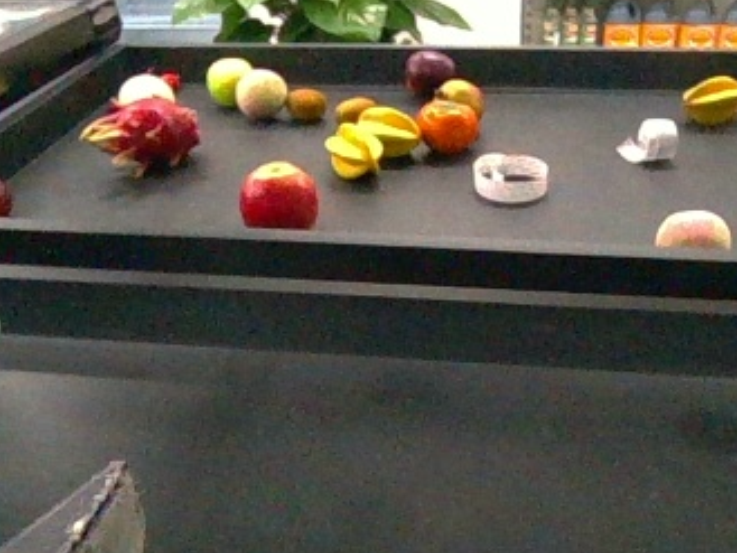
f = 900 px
When you look at this photo, can you tell me which of the two, the tape roll near (509, 175) or the dark counter near (460, 520), is positioned farther away from the camera that took it? Use a full sentence.
Of the tape roll near (509, 175) and the dark counter near (460, 520), the more distant from the viewpoint is the tape roll.

Work out how much farther the dragon fruit near (148, 137) lies from the camera than the surface at (628, 491) does. Give it in cm. Use a full sentence.
From the camera, the dragon fruit near (148, 137) is more distant than the surface at (628, 491) by 53.5 centimetres.

For this image, determine the depth of the surface at (442, 493). Give it in cm. Use a full sentence.
The picture puts the surface at (442, 493) at a depth of 69.3 centimetres.

What's the camera depth reading for the surface at (296, 12)? Give it in cm. Use a full sentence.
The surface at (296, 12) is at a depth of 222.0 centimetres.

What depth would a depth sensor at the camera report for the surface at (641, 372)? Give it in cm. Use a full sentence.
The distance between the lens and the surface at (641, 372) is 80.9 centimetres.

Distance of the surface at (41, 101) from the lens? Give it in cm. Use a full sentence.
The surface at (41, 101) is at a depth of 133.9 centimetres.

Depth of the surface at (717, 516) from the viewer? Give it in cm. Use a full sentence.
The distance between the camera and the surface at (717, 516) comes out to 65.5 centimetres.

Where along the depth axis is the surface at (502, 502), counting from the camera? Give it in cm. Use a full sentence.
From the lens, the surface at (502, 502) is about 68.0 centimetres away.

